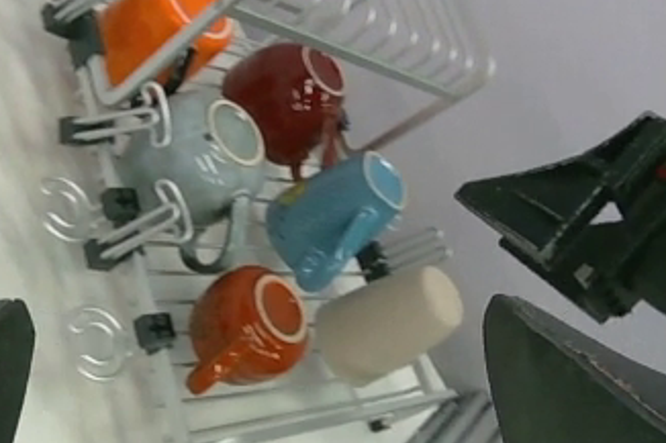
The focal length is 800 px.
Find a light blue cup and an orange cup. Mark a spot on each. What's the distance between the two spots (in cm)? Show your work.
Light blue cup: pixel (327, 215), depth ≈ 65.2 cm
Orange cup: pixel (250, 317), depth ≈ 53.6 cm
Offset in the image plane ≈ 9.3 cm
Depth offset = 65.2 - 53.6 = 11.6 cm
Distance = √(offset in the image plane² + depth offset²) = √(9.3² + 11.6²) = 14.9 cm
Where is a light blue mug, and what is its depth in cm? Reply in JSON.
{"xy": [213, 158], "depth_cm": 54.1}
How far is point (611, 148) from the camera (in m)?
0.438
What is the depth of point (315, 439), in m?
0.682
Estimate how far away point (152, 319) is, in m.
0.493
